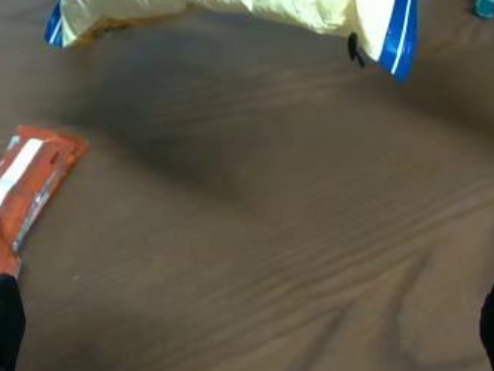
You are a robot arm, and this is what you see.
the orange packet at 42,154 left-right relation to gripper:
Left
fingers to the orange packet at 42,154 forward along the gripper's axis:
9.5 in
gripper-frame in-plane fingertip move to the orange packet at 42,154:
6.0 in to the left, 3.9 in down
